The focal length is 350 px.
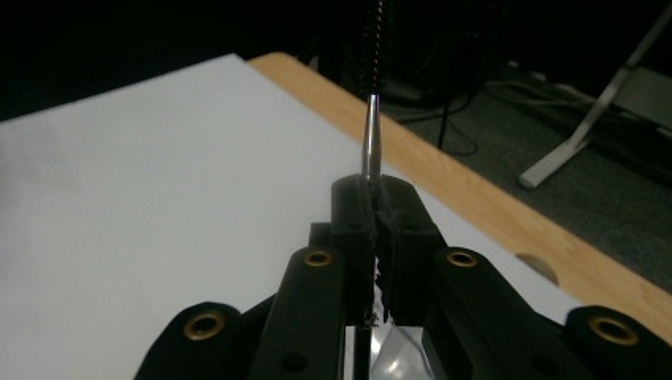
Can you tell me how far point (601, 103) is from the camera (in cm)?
130.5

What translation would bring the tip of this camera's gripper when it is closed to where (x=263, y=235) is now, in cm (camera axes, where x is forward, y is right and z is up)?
(23.0, -8.0, -3.9)

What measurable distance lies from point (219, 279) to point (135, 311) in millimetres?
69

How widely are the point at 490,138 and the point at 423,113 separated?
323 millimetres

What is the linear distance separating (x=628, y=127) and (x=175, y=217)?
2.02 m

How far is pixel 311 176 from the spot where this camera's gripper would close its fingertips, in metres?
0.29

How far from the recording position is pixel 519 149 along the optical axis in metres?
1.50

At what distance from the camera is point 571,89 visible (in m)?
1.85

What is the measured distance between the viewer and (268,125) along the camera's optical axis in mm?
462

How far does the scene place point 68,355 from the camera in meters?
0.26

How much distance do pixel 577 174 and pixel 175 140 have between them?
60.95 inches

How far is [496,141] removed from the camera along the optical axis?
1.53 m

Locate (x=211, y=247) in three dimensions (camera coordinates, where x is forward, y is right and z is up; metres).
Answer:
(0.328, -0.118, -0.056)

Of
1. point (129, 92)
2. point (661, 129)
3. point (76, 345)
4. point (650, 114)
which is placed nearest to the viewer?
point (76, 345)

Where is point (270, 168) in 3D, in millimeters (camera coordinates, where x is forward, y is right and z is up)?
(407, -77, 25)

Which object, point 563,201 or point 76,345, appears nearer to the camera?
point 76,345

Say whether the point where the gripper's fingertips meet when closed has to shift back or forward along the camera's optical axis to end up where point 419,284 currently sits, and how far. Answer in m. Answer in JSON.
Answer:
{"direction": "back", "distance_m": 0.037}

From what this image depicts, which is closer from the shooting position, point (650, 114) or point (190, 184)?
point (190, 184)

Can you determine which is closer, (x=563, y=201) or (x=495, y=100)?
(x=563, y=201)

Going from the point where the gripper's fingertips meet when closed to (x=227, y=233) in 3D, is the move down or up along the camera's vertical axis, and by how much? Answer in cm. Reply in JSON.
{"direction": "down", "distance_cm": 3.7}

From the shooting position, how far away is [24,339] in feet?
0.86

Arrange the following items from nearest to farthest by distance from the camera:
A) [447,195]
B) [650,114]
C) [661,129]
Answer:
[447,195] → [650,114] → [661,129]

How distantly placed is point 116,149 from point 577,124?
6.307 feet

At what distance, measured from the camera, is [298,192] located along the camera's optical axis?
0.38 meters

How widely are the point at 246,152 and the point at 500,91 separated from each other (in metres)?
1.78

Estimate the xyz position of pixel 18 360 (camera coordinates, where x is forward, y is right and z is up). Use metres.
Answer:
(0.252, -0.232, -0.125)

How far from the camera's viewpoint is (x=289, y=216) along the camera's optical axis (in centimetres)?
36.0
